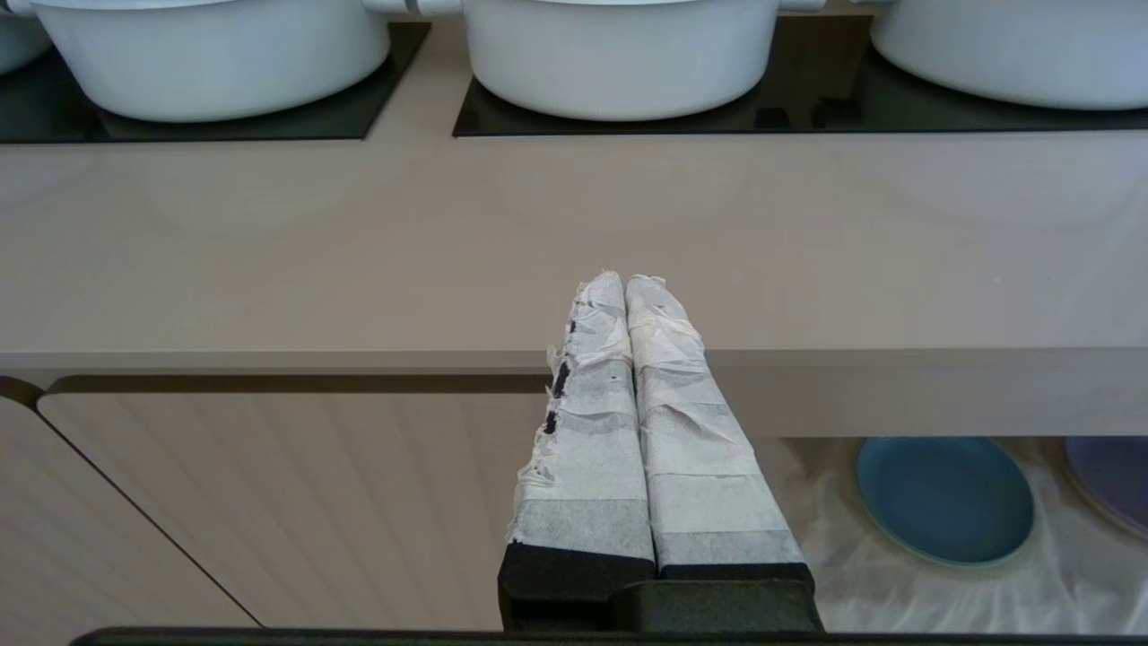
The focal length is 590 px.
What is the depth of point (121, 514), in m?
0.437
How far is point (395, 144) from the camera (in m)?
0.513
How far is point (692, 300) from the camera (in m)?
0.358
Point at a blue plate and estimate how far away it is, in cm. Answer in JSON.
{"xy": [943, 497], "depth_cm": 71.0}
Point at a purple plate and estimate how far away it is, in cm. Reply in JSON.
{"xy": [1111, 479], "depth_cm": 70.6}
